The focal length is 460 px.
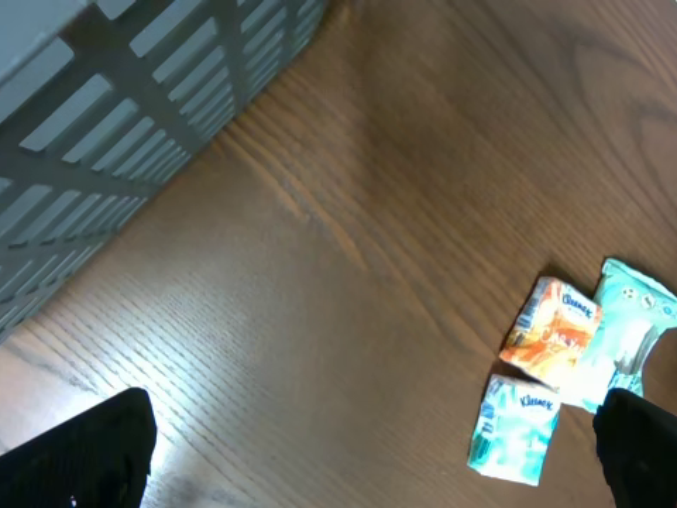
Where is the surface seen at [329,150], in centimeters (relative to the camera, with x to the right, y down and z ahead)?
(-0.6, -7.7, 34.2)

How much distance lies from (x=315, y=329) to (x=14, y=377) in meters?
0.204

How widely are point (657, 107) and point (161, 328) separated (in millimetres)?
439

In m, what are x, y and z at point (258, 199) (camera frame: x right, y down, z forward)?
(-0.057, -0.039, 0.337)

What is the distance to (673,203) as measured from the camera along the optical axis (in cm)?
37.6

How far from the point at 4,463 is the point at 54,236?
148mm

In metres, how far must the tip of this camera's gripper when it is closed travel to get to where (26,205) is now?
0.125

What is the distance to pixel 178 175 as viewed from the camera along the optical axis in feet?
1.084

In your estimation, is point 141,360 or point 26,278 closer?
point 26,278

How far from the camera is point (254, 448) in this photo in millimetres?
340

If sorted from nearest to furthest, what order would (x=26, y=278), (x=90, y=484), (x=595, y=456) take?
(x=90, y=484) → (x=26, y=278) → (x=595, y=456)

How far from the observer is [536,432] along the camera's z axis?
1.079 feet

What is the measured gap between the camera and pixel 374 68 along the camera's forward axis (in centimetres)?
34.4

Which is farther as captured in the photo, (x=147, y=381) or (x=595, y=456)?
(x=595, y=456)

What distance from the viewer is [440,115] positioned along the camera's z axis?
35.1cm

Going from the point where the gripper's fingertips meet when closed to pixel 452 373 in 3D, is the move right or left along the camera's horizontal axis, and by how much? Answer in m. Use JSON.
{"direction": "right", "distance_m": 0.084}

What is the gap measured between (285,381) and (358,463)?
0.086m

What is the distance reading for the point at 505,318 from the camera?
14.18 inches

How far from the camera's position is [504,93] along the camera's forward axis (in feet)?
1.170

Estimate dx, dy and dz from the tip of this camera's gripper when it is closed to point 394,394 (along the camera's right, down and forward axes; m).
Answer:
(0.038, 0.074, 0.256)

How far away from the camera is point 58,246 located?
209 mm

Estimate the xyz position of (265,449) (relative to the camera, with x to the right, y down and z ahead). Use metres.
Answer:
(-0.053, 0.144, 0.341)

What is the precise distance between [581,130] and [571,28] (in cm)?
8.4

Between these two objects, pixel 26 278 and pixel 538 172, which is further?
pixel 538 172

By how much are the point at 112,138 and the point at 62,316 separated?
212 millimetres

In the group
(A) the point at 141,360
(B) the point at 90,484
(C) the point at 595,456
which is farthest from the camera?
(C) the point at 595,456

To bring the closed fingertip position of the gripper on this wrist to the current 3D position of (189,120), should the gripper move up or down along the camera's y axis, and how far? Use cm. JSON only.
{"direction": "up", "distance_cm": 9.7}
